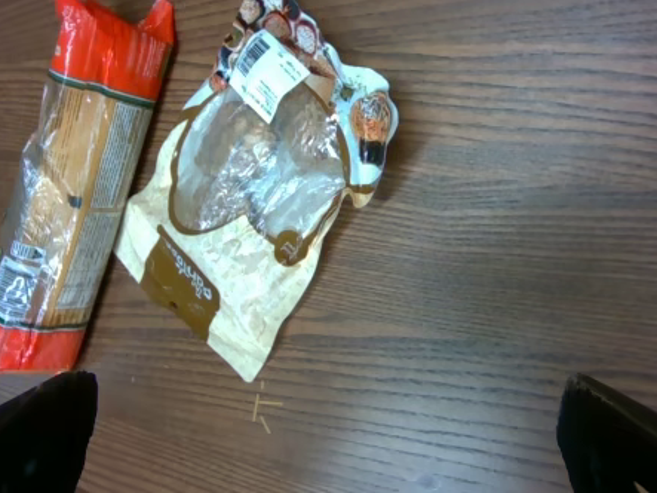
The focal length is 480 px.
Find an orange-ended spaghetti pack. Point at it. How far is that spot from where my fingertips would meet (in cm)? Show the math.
Where the fingertips would meet: at (322, 400), depth ≈ 9.5 cm
Orange-ended spaghetti pack: at (111, 54), depth ≈ 30.0 cm
Forward = object depth − fingertip depth = 30.0 − 9.5 = 20.5 cm
Right of the fingertips ≈ -13.3 cm
Down from the fingertips ≈ -14.1 cm
Distance = √(forward² + right² + down²) = √(20.5² + (-13.3)² + (-14.1)²) = 28.2 cm
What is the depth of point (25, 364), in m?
0.358
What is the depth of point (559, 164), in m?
0.252
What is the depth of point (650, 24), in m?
0.232
